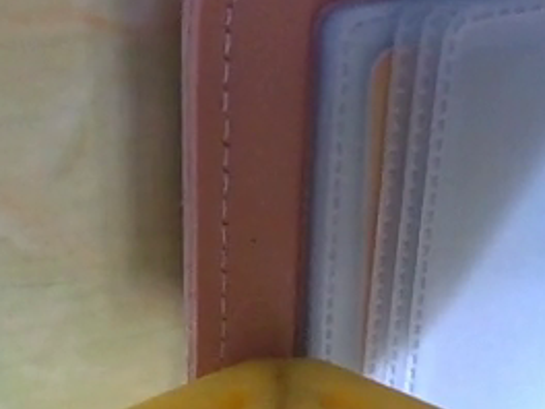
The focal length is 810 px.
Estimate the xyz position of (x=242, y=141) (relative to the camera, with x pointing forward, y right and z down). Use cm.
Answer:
(7.8, -0.3, -0.6)

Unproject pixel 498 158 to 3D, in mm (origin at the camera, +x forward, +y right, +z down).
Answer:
(89, 25, -5)

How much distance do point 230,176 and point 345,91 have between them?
0.046ft

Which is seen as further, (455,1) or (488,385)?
(488,385)

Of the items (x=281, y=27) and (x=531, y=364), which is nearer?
(x=281, y=27)

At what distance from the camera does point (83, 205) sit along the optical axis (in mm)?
80

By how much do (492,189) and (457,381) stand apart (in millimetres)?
26

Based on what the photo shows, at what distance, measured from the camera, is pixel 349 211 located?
0.084 meters

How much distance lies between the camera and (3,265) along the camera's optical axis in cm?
7.8

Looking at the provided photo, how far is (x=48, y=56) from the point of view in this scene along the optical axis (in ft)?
0.232

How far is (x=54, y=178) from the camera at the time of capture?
0.077 m

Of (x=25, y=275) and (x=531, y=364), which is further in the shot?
(x=531, y=364)

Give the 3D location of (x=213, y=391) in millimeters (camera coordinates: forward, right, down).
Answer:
(85, -6, 18)

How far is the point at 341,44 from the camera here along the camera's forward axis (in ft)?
0.247

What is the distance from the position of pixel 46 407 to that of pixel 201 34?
0.044 meters

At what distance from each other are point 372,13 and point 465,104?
0.051 ft

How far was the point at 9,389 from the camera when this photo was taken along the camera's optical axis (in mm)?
85

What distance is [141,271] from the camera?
0.284 ft

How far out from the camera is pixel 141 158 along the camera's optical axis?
0.080 meters

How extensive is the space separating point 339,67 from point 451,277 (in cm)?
3.1
